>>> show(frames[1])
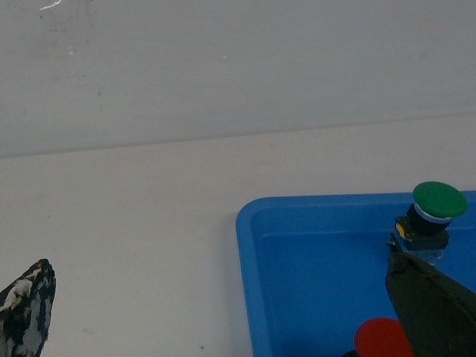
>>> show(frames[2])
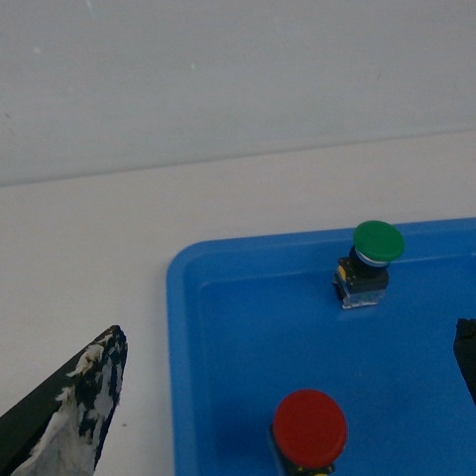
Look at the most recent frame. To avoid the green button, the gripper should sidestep left.
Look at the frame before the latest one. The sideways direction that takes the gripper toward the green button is right.
